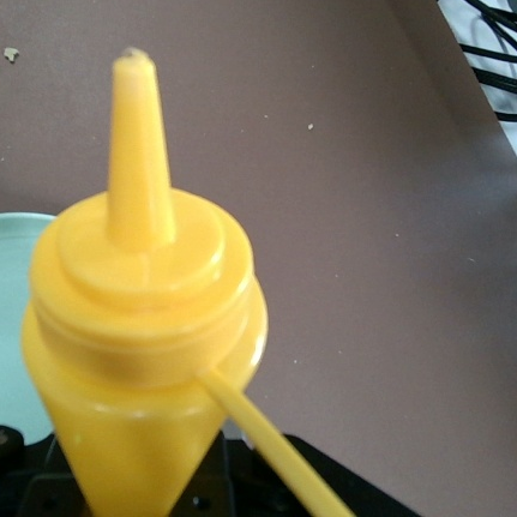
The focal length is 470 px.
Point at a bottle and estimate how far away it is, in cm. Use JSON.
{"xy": [143, 337], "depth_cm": 10.3}
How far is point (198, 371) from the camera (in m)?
0.111
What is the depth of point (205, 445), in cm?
10.8
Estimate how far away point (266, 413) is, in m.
0.344
